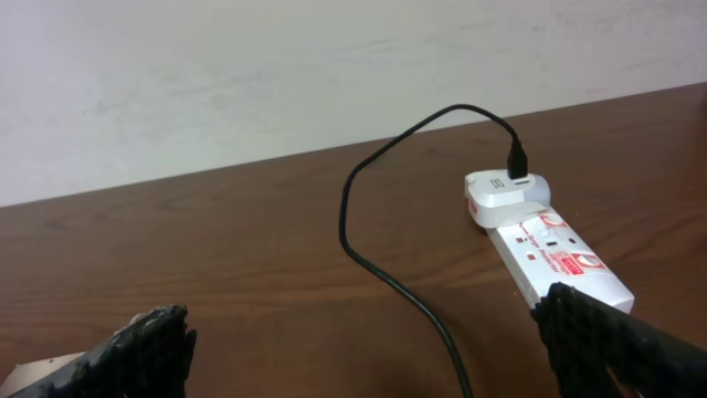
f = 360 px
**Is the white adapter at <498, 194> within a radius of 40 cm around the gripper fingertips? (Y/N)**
Y

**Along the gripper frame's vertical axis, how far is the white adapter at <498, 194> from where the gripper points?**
down by 6.1 cm

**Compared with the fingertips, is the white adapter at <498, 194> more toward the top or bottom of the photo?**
top

